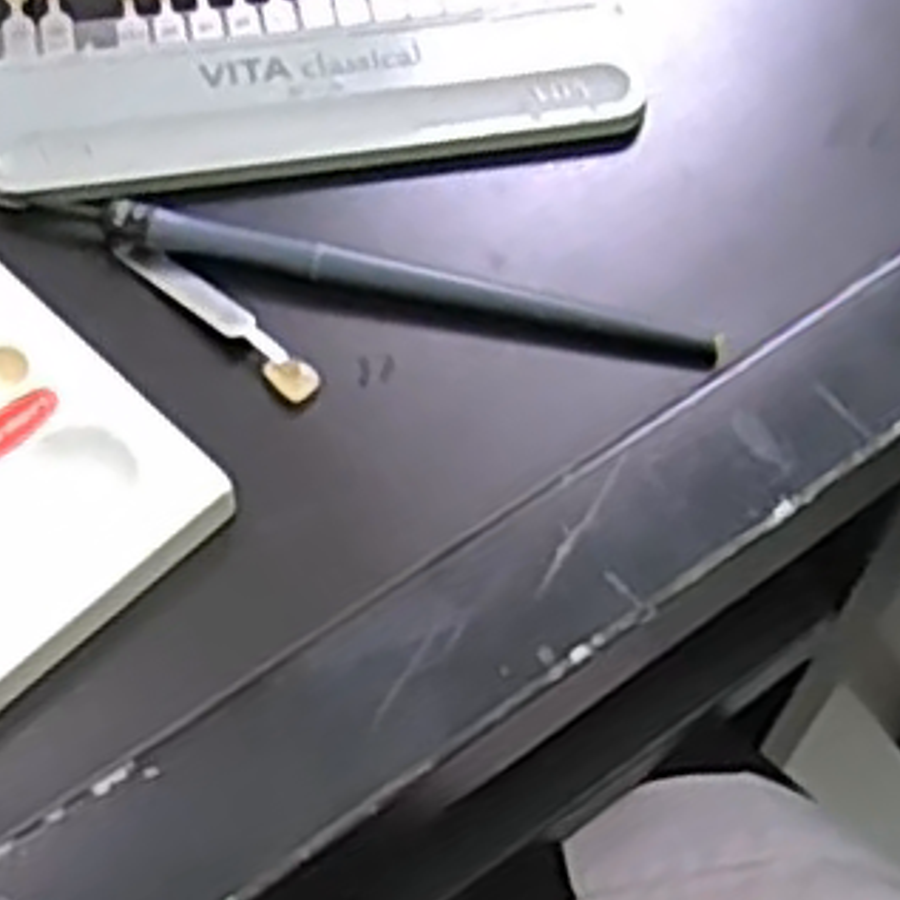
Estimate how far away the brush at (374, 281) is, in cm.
33.8
